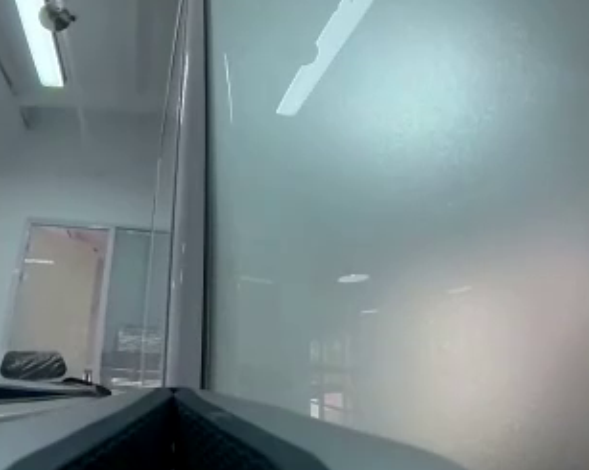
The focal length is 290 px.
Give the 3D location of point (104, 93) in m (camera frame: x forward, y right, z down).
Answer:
(2.546, -1.960, -1.641)

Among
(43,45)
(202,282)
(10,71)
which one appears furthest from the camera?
(10,71)

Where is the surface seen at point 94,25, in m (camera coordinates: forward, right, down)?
(1.833, -1.572, -1.926)

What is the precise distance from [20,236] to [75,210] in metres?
0.703

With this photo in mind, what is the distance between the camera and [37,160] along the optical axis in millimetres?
2407

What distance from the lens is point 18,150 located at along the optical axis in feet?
7.508

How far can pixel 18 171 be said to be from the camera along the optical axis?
7.395ft

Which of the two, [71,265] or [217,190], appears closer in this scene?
[217,190]

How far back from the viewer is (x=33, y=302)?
2.132 m

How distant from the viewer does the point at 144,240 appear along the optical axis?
289.9cm

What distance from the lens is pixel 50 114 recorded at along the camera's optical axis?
8.408 ft

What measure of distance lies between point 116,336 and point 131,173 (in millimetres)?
1915

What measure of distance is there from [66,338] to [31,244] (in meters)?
1.133

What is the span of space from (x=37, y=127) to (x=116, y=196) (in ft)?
4.620

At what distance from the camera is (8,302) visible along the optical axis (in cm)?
191.9

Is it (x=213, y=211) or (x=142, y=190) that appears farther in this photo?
(x=142, y=190)

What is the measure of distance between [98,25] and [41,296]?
2.800 metres

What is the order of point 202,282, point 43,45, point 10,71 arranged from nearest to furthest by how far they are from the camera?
point 202,282
point 43,45
point 10,71

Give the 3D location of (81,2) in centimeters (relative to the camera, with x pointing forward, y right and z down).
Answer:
(159.7, -154.9, -201.2)

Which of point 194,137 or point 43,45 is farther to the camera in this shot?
point 43,45

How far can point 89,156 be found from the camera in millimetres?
2757

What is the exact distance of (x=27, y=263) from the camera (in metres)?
2.170

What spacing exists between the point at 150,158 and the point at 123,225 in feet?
3.041
